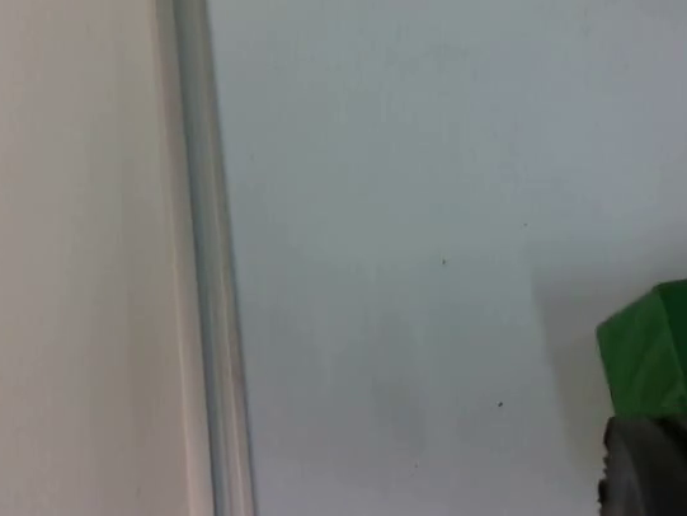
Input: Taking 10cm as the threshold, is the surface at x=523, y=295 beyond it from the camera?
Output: Yes
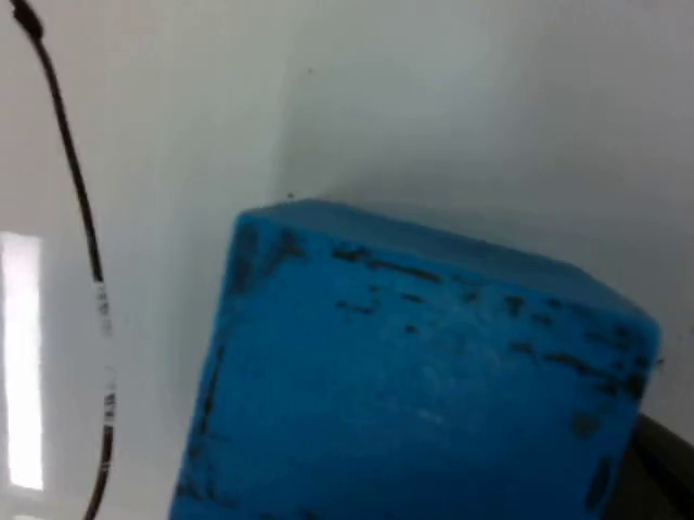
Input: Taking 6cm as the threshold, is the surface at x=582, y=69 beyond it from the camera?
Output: Yes
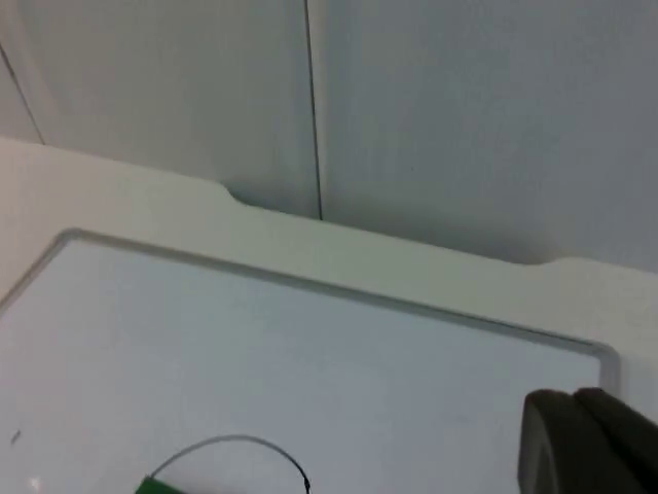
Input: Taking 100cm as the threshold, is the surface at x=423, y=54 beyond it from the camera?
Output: No
